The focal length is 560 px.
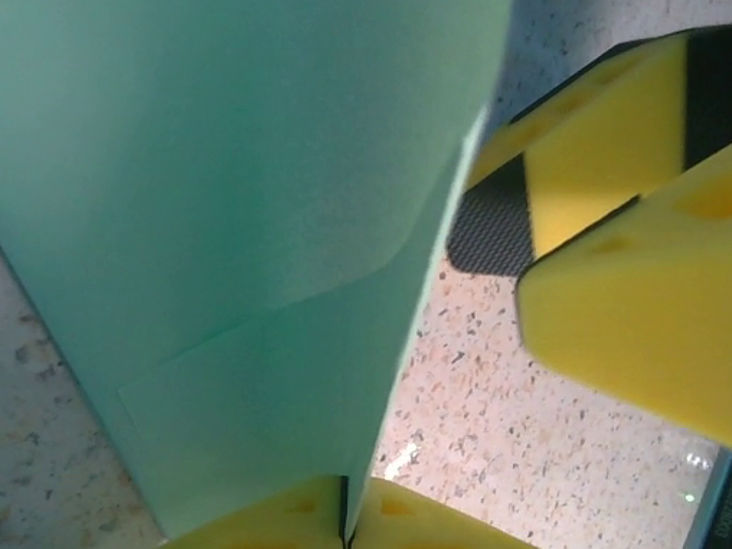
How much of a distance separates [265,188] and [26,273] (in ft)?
0.14

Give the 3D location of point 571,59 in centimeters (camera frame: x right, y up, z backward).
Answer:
(6.5, 6.8, -18.3)

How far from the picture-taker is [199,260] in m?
0.09

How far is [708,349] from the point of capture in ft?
0.23

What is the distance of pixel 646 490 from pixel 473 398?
0.503ft

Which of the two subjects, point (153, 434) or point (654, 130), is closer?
point (153, 434)

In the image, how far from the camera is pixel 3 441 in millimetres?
74

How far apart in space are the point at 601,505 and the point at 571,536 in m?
0.03

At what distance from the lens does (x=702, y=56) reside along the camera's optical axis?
0.12 m

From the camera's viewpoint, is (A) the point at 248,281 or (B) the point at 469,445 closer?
(A) the point at 248,281

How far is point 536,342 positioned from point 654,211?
24mm

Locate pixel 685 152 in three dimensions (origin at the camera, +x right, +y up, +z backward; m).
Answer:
(0.070, 0.027, -0.127)

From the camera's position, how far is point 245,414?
0.10 m

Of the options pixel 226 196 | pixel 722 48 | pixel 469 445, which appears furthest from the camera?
pixel 469 445

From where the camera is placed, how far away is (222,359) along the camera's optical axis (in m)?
0.10

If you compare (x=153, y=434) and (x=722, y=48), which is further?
(x=722, y=48)

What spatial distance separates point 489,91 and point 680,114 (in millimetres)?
46

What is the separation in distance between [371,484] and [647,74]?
10.0cm

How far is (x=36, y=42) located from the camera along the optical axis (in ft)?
0.24

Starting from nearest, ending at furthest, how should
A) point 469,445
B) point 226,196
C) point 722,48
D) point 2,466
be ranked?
point 2,466 < point 226,196 < point 722,48 < point 469,445

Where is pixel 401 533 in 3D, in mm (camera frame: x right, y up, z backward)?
(4, -32, -69)

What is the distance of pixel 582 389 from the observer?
0.20m

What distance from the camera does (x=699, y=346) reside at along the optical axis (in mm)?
71
